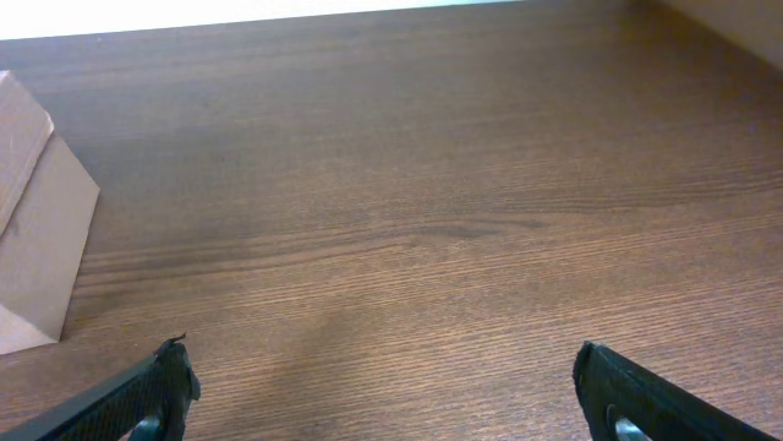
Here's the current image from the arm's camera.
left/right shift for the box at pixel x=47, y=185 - 22 cm left.
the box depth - 26 cm.
